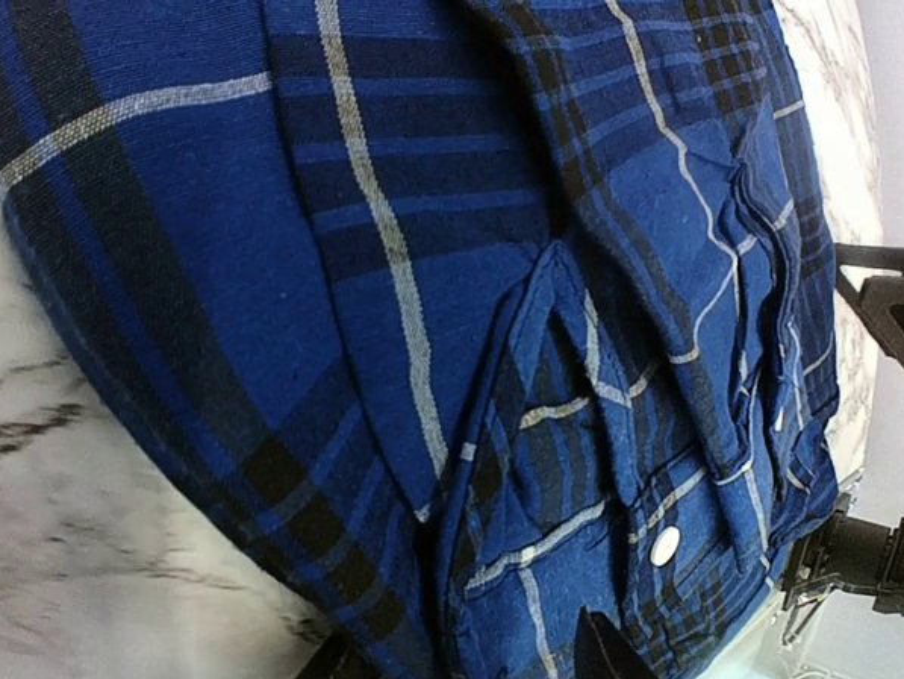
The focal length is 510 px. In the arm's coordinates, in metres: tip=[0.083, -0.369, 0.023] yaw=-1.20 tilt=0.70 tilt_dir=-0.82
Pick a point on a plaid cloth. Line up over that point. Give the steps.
Plaid cloth: pixel (448, 288)
Spot straight below the gripper: (471, 637)
Error right in the picture ≈ 0.001 m
Error up in the picture ≈ 0.068 m
Picture right, in the arm's axes = (cos(yaw), sin(yaw)) = (cos(-1.20), sin(-1.20)) = (0.362, -0.932)
Picture up, in the arm's axes = (-sin(yaw), cos(yaw)) = (0.932, 0.362)
Move = error right × picture right + error up × picture up = 0.001 × (0.362, -0.932) + 0.068 × (0.932, 0.362) = (0.064, 0.024) m
New position = tip + move = (0.083, -0.369) + (0.064, 0.024) = (0.147, -0.345) m
Distance to move = √(0.064² + 0.024²) = 0.068 m
Lined up to begin with (within 0.02 m)? 0.068 ≥ 0.02, so no
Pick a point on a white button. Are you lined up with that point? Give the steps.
White button: pixel (667, 544)
Spot straight below the gripper: (471, 637)
Error right in the picture ≈ 0.069 m
Error up in the picture ≈ -0.004 m
Picture right, in the arm's axes = (cos(yaw), sin(yaw)) = (cos(-1.20), sin(-1.20)) = (0.362, -0.932)
Picture up, in the arm's axes = (-sin(yaw), cos(yaw)) = (0.932, 0.362)
Move = error right × picture right + error up × picture up = 0.069 × (0.362, -0.932) + (-0.004) × (0.932, 0.362) = (0.021, -0.066) m
New position = tip + move = (0.083, -0.369) + (0.021, -0.066) = (0.104, -0.435) m
Distance to move = √(0.021² + (-0.066)²) = 0.069 m
Lined up (within 0.02 m)? 0.069 ≥ 0.02, so no
